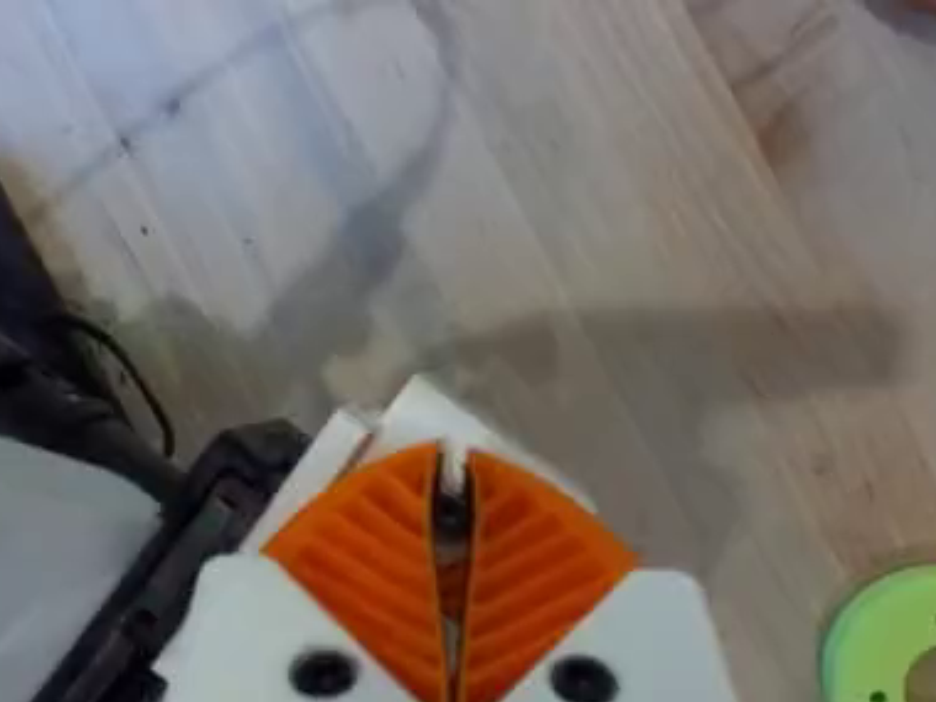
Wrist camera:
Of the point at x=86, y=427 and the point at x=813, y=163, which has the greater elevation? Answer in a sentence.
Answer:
The one that's higher is the point at x=86, y=427.
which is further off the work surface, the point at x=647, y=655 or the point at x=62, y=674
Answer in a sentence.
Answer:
The one that's higher is the point at x=647, y=655.
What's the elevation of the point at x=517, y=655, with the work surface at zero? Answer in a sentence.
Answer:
Relative to the work surface, the height of the point at x=517, y=655 is 11.0 in.
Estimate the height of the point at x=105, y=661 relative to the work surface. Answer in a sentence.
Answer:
Relative to the work surface, the height of the point at x=105, y=661 is 7.9 in.
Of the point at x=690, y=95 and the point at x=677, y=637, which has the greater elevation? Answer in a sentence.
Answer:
The one that's higher is the point at x=677, y=637.
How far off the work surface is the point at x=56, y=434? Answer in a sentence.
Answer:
The point at x=56, y=434 is 7.4 in above the work surface.
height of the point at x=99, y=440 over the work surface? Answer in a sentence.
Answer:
Relative to the work surface, the height of the point at x=99, y=440 is 7.3 in.
